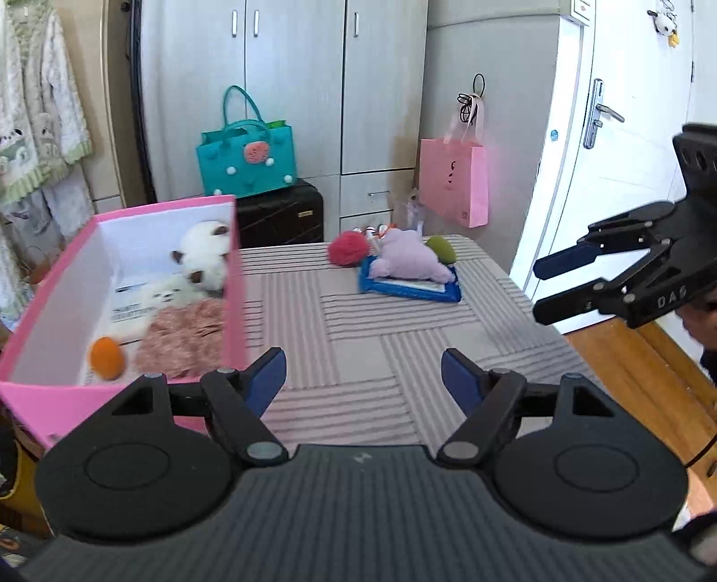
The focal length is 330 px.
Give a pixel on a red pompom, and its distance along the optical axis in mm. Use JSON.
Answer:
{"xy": [347, 250], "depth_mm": 449}

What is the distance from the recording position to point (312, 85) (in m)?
1.022

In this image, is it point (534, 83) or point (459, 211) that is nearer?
point (534, 83)

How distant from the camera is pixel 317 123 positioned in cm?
111.3

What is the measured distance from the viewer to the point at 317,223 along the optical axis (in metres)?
1.085

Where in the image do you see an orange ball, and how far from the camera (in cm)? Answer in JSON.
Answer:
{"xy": [106, 358], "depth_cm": 25.4}

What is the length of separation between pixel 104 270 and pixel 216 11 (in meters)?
0.926

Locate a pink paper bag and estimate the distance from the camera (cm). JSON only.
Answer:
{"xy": [454, 181], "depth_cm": 103.6}

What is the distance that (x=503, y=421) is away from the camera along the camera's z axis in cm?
7.2

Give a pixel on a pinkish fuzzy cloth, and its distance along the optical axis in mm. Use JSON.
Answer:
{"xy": [184, 336], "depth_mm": 277}

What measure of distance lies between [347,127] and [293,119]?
21.3 cm

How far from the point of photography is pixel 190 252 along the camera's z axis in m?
0.345

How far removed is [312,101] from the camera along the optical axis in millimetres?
1059

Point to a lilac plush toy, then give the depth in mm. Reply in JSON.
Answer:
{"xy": [410, 260], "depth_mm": 409}

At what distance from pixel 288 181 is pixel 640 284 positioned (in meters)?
1.003

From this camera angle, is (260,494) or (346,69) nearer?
(260,494)

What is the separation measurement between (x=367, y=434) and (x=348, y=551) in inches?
9.50

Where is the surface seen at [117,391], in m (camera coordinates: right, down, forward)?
(-0.140, 0.066, 0.146)

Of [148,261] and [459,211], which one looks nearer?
[148,261]

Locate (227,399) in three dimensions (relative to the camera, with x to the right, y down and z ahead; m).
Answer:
(-0.037, 0.034, 0.084)

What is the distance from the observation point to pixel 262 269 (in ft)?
1.473

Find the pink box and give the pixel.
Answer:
[238,287]

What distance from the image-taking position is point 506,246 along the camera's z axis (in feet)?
3.160
